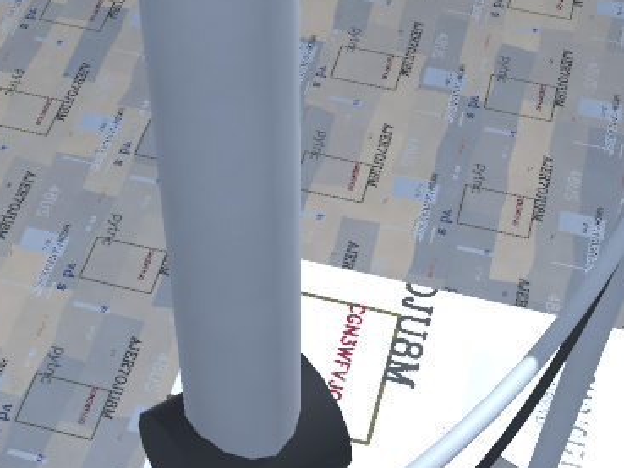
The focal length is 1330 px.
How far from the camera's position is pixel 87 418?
5.396 feet

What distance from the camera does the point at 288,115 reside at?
423 millimetres

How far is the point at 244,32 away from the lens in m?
0.387

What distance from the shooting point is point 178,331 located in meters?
0.502

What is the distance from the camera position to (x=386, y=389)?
804 millimetres

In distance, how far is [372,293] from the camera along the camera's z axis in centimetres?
85.1
